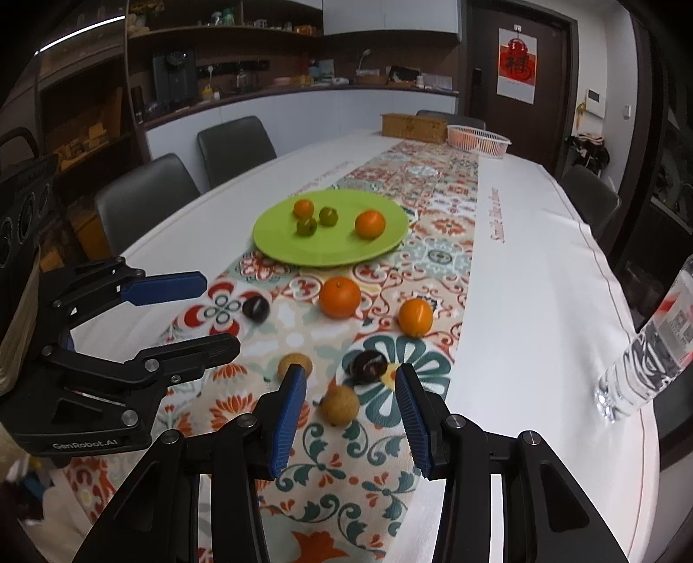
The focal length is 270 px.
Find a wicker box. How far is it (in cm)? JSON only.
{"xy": [429, 130], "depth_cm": 84.6}
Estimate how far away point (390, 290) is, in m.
0.286
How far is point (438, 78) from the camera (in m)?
1.442
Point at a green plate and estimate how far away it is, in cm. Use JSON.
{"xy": [338, 245], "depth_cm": 34.2}
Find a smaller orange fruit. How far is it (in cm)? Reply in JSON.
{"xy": [369, 225], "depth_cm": 32.9}
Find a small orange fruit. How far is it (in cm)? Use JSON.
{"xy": [340, 294], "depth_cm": 24.2}
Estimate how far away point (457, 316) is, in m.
0.257
